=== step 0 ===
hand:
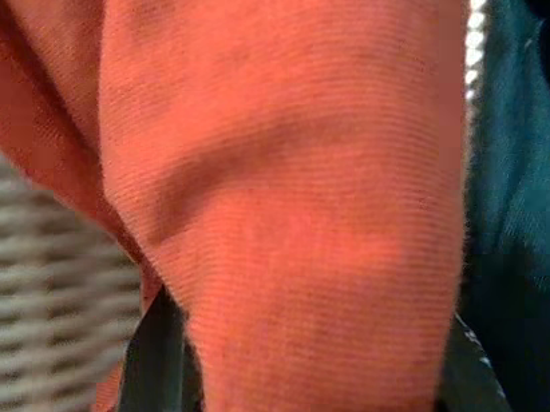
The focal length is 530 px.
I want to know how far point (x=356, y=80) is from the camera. 7 centimeters, roughly.
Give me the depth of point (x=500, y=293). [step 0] It's about 14 centimeters away.
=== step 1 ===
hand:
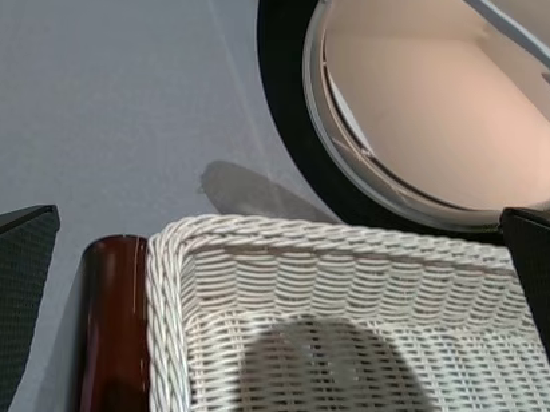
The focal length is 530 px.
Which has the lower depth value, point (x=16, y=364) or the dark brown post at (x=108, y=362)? The nearer one is point (x=16, y=364).
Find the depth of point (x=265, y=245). Estimated at 28 centimeters.
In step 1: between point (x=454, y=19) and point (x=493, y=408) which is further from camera Point (x=454, y=19) is the more distant one.
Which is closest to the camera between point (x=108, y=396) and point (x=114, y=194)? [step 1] That's point (x=108, y=396).
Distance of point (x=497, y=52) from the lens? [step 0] The camera is 14 centimeters from point (x=497, y=52).
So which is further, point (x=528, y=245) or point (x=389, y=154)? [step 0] That's point (x=528, y=245).
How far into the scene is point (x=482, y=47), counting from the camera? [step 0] Approximately 14 centimeters.
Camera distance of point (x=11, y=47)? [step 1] Approximately 93 centimeters.
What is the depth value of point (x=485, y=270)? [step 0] It's about 14 centimeters away.
